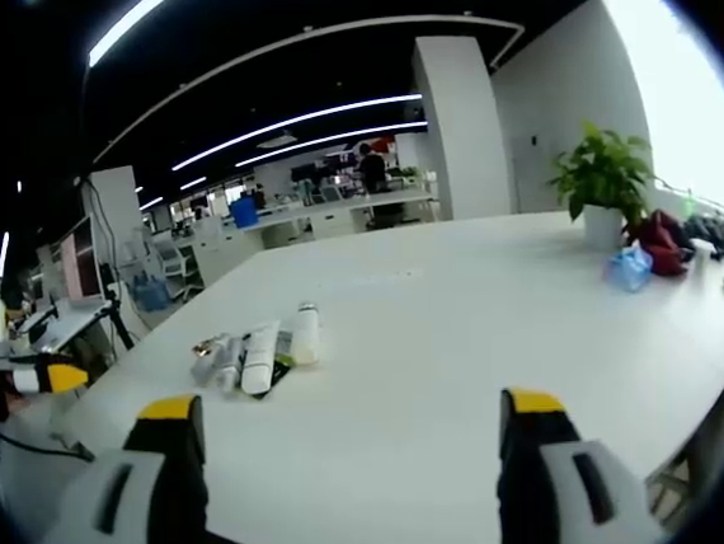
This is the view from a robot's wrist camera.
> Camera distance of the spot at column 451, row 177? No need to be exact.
Approximately 249cm.
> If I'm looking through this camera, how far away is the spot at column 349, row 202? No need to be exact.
About 286cm.
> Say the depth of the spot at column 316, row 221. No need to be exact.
Depth: 250cm.
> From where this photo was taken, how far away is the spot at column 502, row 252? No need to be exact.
I'd estimate 68cm.
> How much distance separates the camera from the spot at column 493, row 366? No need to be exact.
Approximately 30cm.
